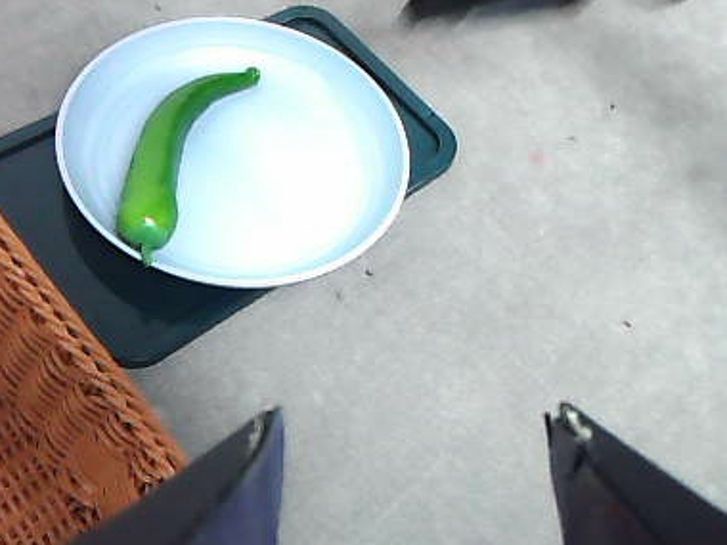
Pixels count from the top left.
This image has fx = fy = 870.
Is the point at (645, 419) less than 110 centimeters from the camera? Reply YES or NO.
YES
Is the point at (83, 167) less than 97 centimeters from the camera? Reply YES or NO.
YES
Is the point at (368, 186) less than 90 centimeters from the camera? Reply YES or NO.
YES
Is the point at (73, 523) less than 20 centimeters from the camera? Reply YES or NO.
NO
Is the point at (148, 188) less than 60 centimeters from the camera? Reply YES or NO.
YES
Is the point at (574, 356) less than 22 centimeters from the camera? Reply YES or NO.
NO
